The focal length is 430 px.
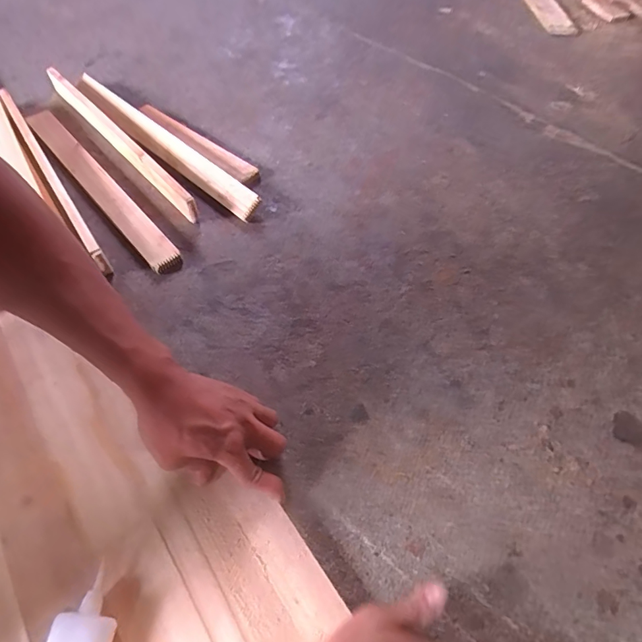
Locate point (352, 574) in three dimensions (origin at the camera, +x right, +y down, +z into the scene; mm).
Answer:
(29, 232, 397)

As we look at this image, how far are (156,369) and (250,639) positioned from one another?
23.6 cm

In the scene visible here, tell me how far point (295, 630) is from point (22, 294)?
349 millimetres

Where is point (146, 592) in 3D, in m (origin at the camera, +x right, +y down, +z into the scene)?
(-0.150, 0.234, 0.373)

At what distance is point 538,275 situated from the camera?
1.999ft

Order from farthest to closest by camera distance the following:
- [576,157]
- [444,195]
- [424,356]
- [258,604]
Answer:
[576,157] > [444,195] > [424,356] > [258,604]

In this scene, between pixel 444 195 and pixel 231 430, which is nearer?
pixel 231 430

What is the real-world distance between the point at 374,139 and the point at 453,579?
701 mm

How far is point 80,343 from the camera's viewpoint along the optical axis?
0.344 meters

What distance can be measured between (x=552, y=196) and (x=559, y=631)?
60.8 cm

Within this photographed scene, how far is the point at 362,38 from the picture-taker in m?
1.142

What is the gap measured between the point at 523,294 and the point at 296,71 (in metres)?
0.664

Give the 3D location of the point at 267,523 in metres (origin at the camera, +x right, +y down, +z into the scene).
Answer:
(-0.050, 0.190, 0.407)

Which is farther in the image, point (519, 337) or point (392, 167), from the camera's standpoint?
point (392, 167)

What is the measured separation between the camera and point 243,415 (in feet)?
1.346

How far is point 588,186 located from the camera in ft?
2.422

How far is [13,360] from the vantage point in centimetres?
50.3

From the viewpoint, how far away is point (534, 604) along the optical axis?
1.278ft

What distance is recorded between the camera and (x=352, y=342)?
1.777 feet

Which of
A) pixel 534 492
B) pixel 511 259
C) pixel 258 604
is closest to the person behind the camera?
pixel 258 604

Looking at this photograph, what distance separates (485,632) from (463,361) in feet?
0.884

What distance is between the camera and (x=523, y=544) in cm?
41.7

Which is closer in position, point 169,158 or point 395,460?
point 395,460
